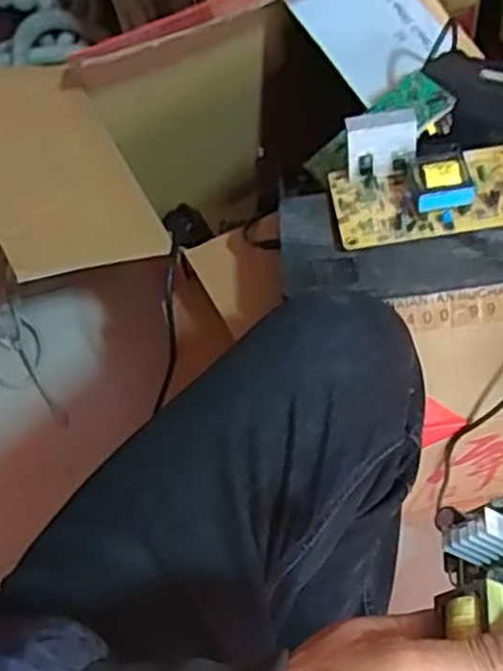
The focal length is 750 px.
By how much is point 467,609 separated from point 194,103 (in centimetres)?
79.1

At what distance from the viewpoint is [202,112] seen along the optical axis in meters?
0.968

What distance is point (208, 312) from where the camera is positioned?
74.8cm

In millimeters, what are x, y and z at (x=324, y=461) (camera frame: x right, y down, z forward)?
(46, 79, 459)

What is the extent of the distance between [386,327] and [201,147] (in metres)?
0.575

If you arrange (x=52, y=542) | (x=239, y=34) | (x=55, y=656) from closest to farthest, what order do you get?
(x=55, y=656), (x=52, y=542), (x=239, y=34)

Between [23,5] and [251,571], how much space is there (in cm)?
104.2

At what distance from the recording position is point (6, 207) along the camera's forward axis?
72.0 cm

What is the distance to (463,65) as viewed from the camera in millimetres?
725

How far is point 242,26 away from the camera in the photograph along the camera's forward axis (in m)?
0.919

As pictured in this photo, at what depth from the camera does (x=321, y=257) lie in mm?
605

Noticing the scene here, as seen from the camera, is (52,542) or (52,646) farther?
(52,542)

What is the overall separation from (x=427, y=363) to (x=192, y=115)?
0.502 meters

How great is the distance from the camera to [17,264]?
674 mm

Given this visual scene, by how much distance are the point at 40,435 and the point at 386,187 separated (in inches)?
22.49

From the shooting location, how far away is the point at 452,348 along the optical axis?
0.592m

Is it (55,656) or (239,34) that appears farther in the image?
(239,34)

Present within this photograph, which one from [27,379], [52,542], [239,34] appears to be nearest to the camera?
[52,542]

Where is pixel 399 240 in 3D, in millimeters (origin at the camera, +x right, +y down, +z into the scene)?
(115, -69, 596)

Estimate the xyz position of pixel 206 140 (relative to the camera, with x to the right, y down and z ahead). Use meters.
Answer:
(-0.051, -0.229, 1.003)

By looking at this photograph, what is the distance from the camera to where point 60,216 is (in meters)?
0.722

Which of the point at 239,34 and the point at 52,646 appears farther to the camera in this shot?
the point at 239,34

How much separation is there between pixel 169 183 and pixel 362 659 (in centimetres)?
84.2
